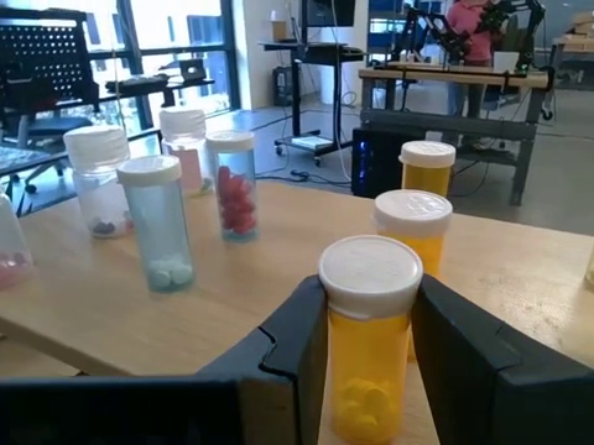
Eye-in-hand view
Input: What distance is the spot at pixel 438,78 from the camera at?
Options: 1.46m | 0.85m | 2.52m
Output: 2.52m
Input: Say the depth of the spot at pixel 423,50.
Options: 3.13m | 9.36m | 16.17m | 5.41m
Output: 3.13m
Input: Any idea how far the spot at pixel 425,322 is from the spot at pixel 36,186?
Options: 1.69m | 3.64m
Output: 3.64m
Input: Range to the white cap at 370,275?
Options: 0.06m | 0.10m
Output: 0.10m
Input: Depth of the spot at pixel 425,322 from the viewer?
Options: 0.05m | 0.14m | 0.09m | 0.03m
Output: 0.09m
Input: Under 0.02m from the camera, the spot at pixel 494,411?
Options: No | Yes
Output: No
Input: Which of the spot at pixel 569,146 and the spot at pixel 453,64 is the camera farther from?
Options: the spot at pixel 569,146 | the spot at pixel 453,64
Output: the spot at pixel 569,146
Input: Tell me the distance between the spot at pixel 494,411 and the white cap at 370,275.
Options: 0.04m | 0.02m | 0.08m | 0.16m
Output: 0.04m
